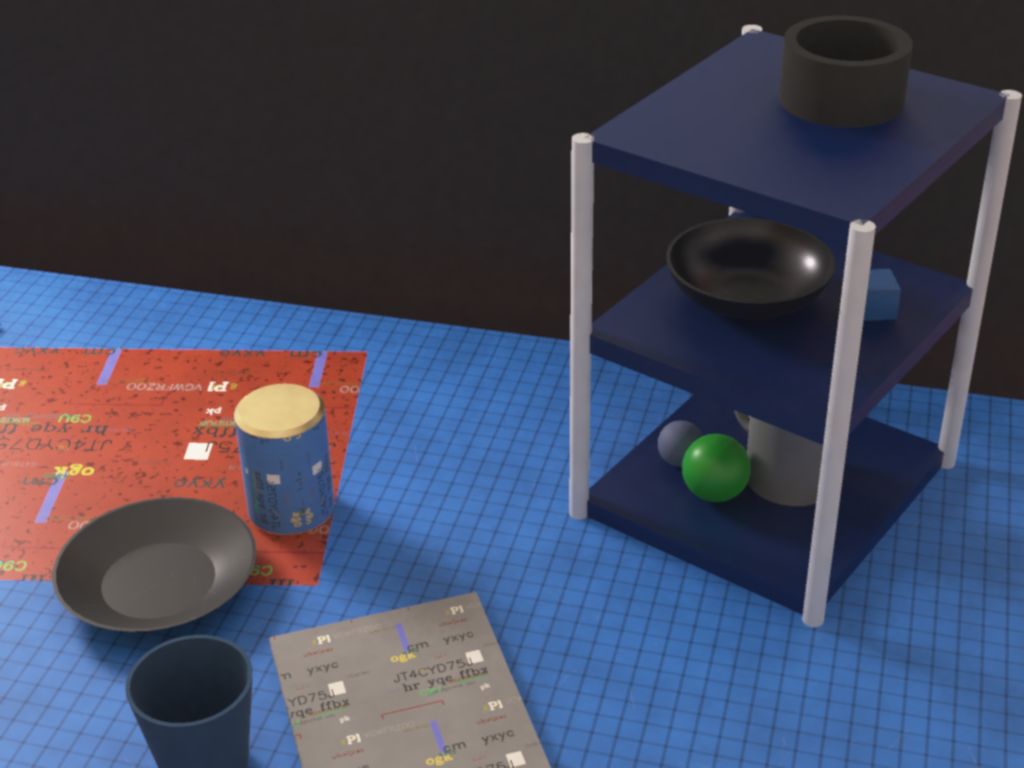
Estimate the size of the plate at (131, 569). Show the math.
Physical span ≈ 16.1 cm
Opposite edges: (54, 589), (254, 539)
Span in pixels = √((254 − 54)² + (589 − 539)²) = 206 px
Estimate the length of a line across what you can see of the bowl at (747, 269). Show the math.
Physical span ≈ 13.0 cm
Opposite edges: (669, 269), (833, 269)
Span in pixels = 833 − 669 = 164 px
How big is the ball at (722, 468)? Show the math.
Physical span ≈ 5.6 cm
Opposite edges: (682, 468), (750, 468)
Span in pixels = 750 − 682 = 68 px
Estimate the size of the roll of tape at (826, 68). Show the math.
Physical span ≈ 9.0 cm
Opposite edges: (782, 65), (907, 76)
Span in pixels = √((907 − 782)² + (76 − 65)²) = 125 px
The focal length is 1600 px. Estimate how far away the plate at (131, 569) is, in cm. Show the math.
Distance from the camera = focal length × physical span ÷ span in pixels = 1600 × 16.1 ÷ 206 = 125.0 cm
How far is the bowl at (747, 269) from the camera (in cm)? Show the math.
Distance from the camera = focal length × physical span ÷ span in pixels = 1600 × 13.0 ÷ 164 = 126.8 cm
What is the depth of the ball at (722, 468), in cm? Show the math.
Distance from the camera = focal length × physical span ÷ span in pixels = 1600 × 5.6 ÷ 68 = 131.8 cm
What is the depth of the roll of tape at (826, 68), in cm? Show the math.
Distance from the camera = focal length × physical span ÷ span in pixels = 1600 × 9.0 ÷ 125 = 115.2 cm
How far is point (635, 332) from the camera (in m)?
1.25
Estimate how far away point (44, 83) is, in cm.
169.1
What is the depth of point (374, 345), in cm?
157.7
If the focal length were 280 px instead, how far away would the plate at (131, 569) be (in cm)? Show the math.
Distance from the camera = focal length × physical span ÷ span in pixels = 280 × 16.1 ÷ 206 = 21.9 cm
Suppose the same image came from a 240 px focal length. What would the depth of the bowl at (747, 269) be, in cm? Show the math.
Distance from the camera = focal length × physical span ÷ span in pixels = 240 × 13.0 ÷ 164 = 19.0 cm
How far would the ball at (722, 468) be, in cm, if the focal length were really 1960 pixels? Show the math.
Distance from the camera = focal length × physical span ÷ span in pixels = 1960 × 5.6 ÷ 68 = 161.4 cm
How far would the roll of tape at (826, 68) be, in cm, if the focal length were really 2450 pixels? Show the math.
Distance from the camera = focal length × physical span ÷ span in pixels = 2450 × 9.0 ÷ 125 = 176.4 cm
